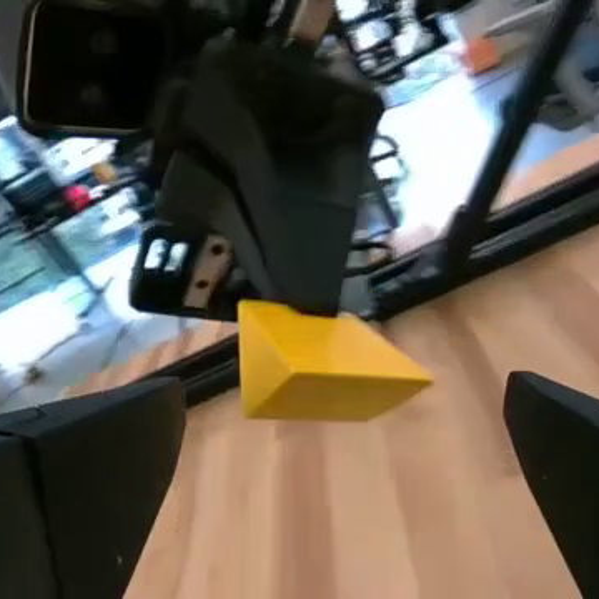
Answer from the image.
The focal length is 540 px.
fingertips → the yellow block (m): 0.010
